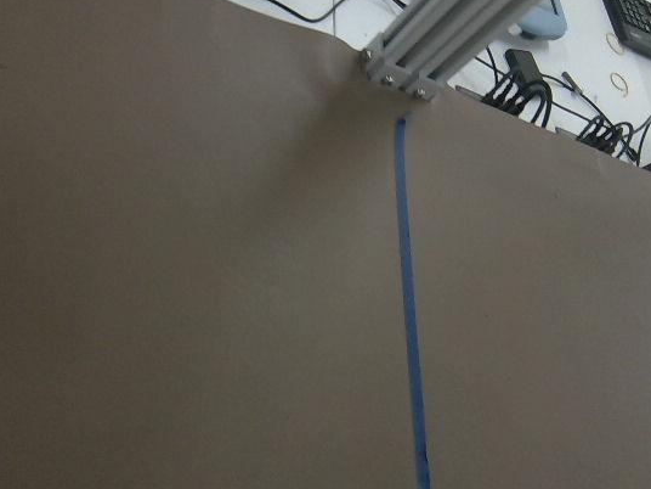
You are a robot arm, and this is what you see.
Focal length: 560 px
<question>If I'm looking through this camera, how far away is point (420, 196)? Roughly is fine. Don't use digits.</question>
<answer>Forty-four centimetres</answer>
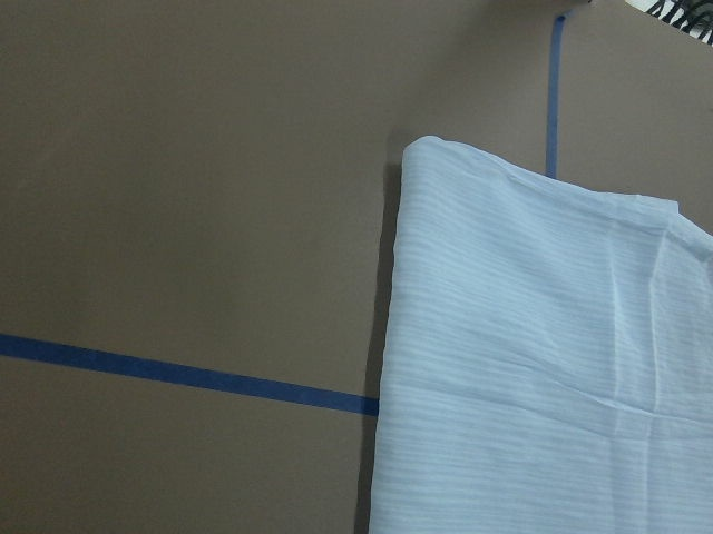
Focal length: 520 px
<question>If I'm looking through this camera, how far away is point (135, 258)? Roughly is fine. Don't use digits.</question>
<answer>Twenty-seven centimetres</answer>
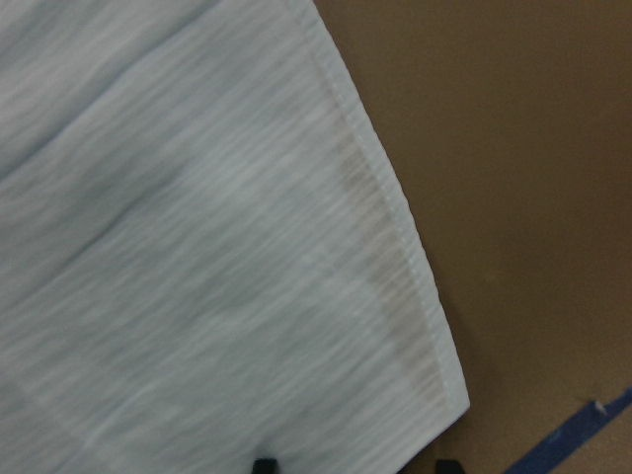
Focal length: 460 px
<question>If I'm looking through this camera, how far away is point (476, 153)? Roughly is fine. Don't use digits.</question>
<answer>Sixteen centimetres</answer>
